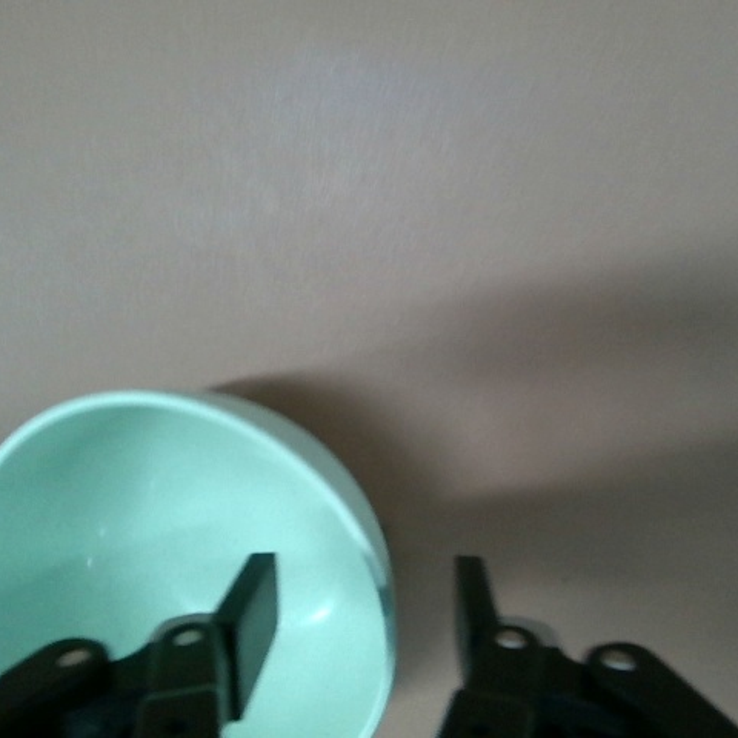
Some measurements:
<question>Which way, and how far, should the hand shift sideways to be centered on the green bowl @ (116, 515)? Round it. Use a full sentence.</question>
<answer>Taken left-right from the claw, the green bowl @ (116, 515) is located 0.09 metres to the left.</answer>
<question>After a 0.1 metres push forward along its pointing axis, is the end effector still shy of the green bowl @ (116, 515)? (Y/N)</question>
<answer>N</answer>
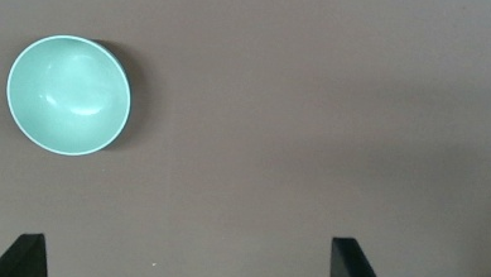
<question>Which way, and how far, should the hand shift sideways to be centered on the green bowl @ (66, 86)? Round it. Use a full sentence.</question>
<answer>Taken left-right from the claw, the green bowl @ (66, 86) is located 0.17 metres to the left.</answer>
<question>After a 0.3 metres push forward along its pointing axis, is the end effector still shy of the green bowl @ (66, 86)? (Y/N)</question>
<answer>Y</answer>
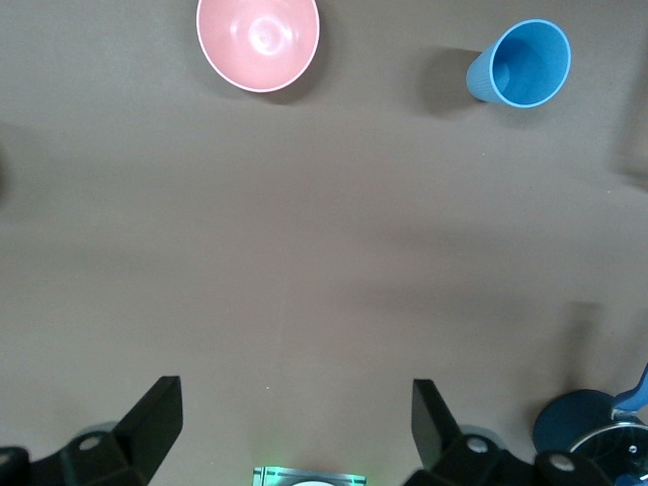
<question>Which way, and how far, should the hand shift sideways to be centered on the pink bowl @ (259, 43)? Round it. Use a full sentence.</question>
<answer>Taken left-right from the claw, the pink bowl @ (259, 43) is located 0.07 metres to the left.</answer>
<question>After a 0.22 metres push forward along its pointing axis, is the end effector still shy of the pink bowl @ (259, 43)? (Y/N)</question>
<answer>Y</answer>
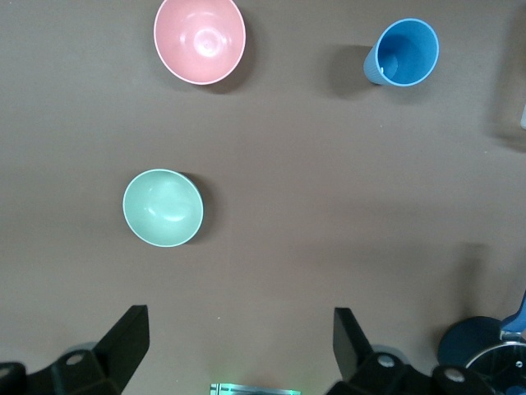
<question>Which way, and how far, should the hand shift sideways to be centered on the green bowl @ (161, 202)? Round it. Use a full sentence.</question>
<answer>Taken left-right from the claw, the green bowl @ (161, 202) is located 0.17 metres to the left.</answer>
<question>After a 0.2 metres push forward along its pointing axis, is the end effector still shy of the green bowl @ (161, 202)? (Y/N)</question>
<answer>Y</answer>
